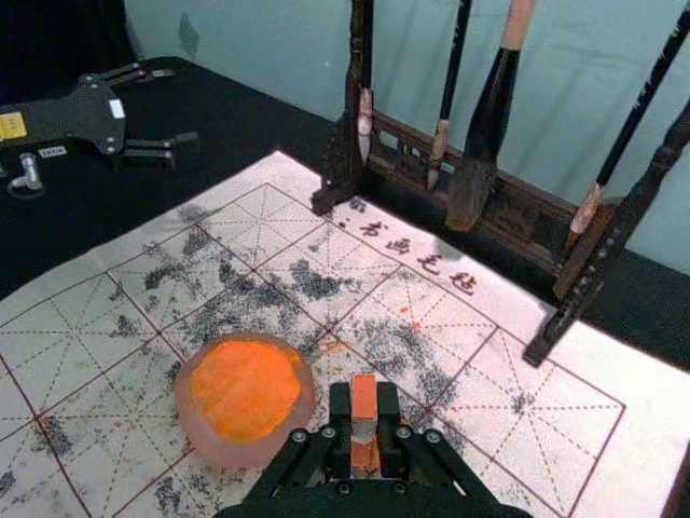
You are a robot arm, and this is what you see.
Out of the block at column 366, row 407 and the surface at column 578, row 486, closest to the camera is the block at column 366, row 407.
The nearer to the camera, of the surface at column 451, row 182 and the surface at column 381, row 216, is the surface at column 451, row 182.
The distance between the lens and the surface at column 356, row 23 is 14 in.
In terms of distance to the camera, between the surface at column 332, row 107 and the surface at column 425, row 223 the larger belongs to the surface at column 332, row 107.
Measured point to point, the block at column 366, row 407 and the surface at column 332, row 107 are 20 in apart.
